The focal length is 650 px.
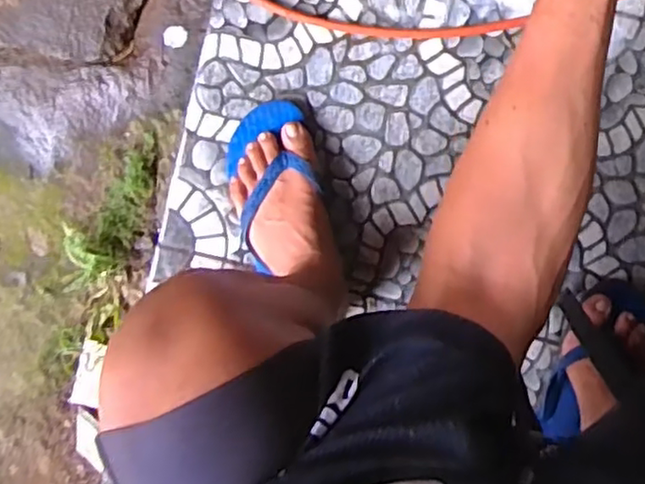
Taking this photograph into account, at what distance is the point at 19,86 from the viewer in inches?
30.90

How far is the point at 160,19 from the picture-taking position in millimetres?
751

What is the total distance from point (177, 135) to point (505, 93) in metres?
0.477

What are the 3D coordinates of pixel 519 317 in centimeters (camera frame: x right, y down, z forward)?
(11.1, 4.0, 36.8)

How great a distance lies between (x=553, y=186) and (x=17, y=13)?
0.668 meters

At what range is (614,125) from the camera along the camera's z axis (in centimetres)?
71.9

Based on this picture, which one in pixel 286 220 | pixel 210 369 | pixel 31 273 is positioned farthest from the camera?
pixel 31 273

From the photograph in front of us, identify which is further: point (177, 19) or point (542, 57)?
point (177, 19)

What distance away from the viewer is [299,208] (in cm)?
70.6

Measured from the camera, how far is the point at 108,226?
809 millimetres

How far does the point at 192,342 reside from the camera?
1.061 feet

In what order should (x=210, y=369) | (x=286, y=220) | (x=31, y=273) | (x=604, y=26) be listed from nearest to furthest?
(x=210, y=369)
(x=604, y=26)
(x=286, y=220)
(x=31, y=273)

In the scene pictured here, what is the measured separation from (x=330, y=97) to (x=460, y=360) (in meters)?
0.464

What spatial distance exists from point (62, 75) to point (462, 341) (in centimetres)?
62.8

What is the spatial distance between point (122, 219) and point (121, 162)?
0.068 meters

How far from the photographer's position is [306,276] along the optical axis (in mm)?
694

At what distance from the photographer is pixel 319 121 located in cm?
74.2

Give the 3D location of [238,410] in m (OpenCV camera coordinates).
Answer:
(-0.036, 0.072, 0.310)

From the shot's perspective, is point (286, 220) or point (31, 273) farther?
point (31, 273)

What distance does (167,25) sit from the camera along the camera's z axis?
749 mm

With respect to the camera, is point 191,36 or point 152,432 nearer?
point 152,432

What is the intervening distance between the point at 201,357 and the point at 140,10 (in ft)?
1.869

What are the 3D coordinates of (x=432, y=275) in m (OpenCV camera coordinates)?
(0.065, 0.017, 0.380)
